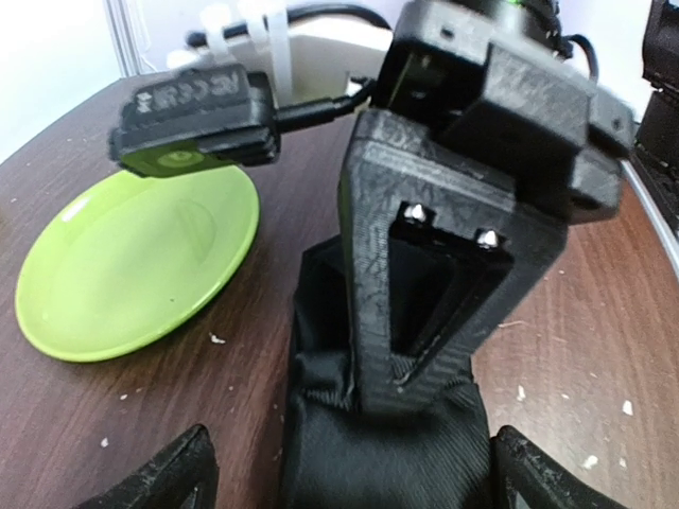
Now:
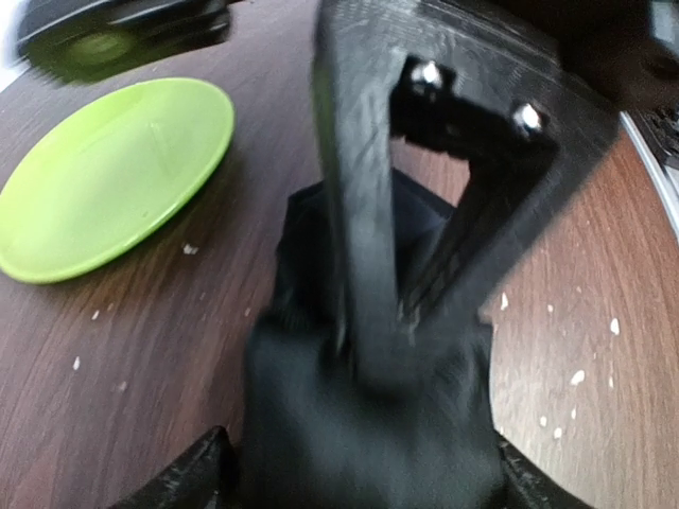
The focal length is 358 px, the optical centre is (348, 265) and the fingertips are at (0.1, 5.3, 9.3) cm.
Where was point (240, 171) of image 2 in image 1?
[265, 260]
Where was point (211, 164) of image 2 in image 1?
[239, 255]
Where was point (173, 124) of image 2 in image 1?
[203, 206]
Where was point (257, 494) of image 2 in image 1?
out of view
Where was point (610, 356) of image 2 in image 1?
[622, 438]
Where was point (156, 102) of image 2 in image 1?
[186, 179]
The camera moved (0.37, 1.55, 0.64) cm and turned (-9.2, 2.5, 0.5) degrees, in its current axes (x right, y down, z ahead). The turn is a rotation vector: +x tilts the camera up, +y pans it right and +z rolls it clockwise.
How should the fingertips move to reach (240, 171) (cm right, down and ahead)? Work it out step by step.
Same point in image 1: (265, 260)
Lens distortion: too large to triangulate
Estimated depth ≈ 16.3 cm
Right of the camera ≈ -5.2 cm
Down from the camera ≈ -4.5 cm
Offset = (right, down, depth) − fingertips = (-5.2, -4.5, 16.3) − (0.1, 5.3, 9.3) = (-5.3, -9.8, 7.0) cm
Between the fingers? no
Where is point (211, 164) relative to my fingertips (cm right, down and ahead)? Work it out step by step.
Same point in image 1: (239, 255)
Lens distortion: too large to triangulate
Estimated depth ≈ 13.9 cm
Right of the camera ≈ -5.8 cm
Down from the camera ≈ -4.2 cm
Offset = (right, down, depth) − fingertips = (-5.8, -4.2, 13.9) − (0.1, 5.3, 9.3) = (-5.9, -9.5, 4.6) cm
Between the fingers? no
